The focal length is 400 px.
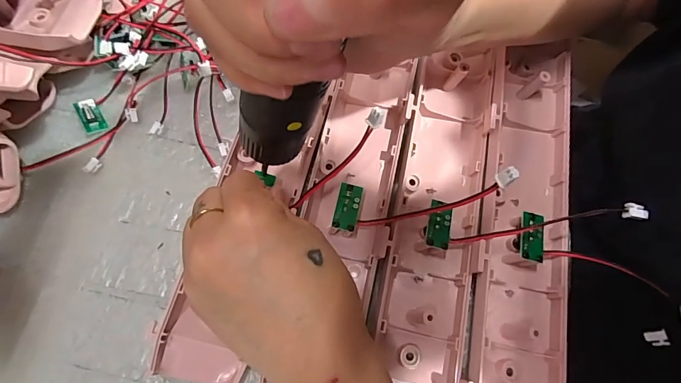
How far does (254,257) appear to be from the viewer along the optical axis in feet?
0.54

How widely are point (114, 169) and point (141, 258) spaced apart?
0.07m

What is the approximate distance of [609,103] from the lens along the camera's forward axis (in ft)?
1.11

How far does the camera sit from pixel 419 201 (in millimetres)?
266

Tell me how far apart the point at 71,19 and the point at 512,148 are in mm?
312

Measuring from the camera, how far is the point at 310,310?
6.63 inches

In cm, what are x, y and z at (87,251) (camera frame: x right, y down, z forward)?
(-16.3, 3.9, 25.7)

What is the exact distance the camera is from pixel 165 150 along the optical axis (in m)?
0.28

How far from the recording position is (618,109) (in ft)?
1.10

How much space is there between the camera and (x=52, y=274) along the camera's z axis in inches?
9.92

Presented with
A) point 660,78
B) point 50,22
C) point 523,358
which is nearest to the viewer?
point 523,358

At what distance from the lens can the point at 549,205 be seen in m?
0.26

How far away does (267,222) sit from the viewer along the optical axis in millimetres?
168

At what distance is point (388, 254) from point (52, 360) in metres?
0.21

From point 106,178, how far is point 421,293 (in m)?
0.22

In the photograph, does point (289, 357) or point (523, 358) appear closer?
point (289, 357)

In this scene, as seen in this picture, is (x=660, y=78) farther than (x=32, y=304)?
Yes

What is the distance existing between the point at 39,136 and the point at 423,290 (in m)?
0.29

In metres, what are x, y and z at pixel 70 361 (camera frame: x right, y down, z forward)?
(-0.159, 0.100, 0.235)

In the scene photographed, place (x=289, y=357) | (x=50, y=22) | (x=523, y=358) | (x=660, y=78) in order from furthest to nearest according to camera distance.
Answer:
(x=660, y=78)
(x=50, y=22)
(x=523, y=358)
(x=289, y=357)

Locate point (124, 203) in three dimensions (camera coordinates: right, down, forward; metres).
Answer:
(-0.144, 0.008, 0.267)

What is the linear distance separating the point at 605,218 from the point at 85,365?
405 mm

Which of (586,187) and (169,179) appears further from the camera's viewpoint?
(586,187)
